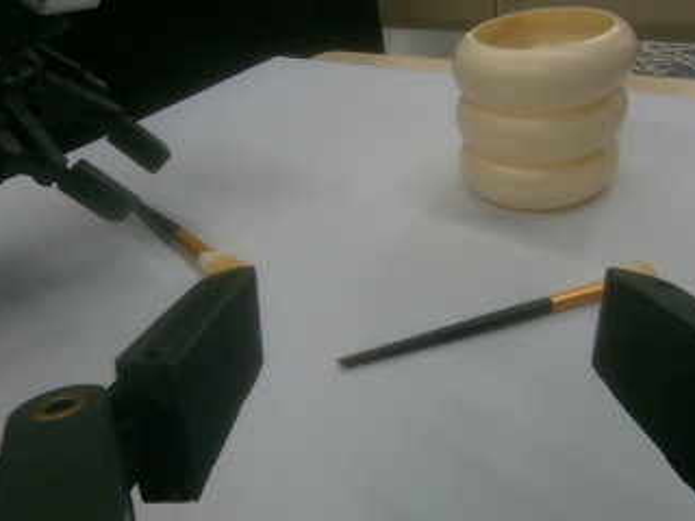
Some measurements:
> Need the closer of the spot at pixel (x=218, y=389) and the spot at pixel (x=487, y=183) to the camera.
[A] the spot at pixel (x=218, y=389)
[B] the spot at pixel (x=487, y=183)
A
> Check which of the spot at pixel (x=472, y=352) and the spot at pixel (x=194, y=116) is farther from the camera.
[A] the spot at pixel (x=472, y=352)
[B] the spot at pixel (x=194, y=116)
B
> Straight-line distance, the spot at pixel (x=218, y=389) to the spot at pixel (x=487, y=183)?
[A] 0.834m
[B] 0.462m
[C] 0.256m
C
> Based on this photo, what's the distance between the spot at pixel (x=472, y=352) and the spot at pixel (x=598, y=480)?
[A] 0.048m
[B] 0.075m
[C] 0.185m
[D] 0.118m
B
